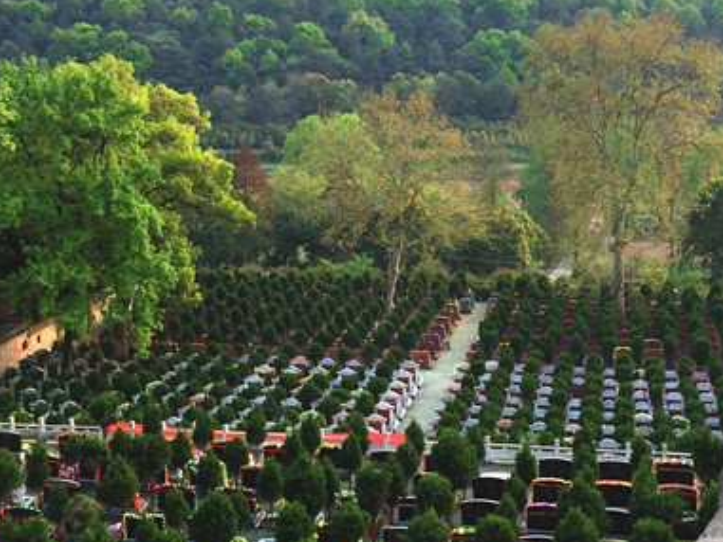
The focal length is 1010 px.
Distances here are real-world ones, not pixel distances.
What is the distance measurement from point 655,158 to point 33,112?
62.5ft

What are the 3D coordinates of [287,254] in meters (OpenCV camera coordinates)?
(-3.27, -0.74, 45.36)

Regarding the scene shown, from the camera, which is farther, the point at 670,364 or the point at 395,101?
the point at 395,101

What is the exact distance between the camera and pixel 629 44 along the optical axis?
3140 cm

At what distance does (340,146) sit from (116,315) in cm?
2018

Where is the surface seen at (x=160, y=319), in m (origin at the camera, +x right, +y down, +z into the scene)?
(-5.95, 1.42, 30.49)

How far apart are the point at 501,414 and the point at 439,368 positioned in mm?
6253

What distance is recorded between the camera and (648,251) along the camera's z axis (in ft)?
156

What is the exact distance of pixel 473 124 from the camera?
74685 mm

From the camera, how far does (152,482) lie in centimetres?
1860

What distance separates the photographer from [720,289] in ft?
106

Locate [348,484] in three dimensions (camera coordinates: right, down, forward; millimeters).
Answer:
(-239, 4032, 19481)

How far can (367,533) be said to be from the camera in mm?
16420

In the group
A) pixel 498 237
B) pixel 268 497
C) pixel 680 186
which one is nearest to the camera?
pixel 268 497

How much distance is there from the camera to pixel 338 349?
28.2 m

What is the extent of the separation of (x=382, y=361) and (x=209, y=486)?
905 centimetres

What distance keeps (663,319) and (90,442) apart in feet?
57.1

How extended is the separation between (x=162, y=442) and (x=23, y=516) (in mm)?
2731

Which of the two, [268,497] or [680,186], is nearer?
[268,497]

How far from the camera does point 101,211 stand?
2595cm

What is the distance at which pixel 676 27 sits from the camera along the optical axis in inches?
1251

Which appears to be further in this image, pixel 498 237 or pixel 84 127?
pixel 498 237

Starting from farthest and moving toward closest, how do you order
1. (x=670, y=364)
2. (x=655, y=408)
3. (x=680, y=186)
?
(x=680, y=186), (x=670, y=364), (x=655, y=408)
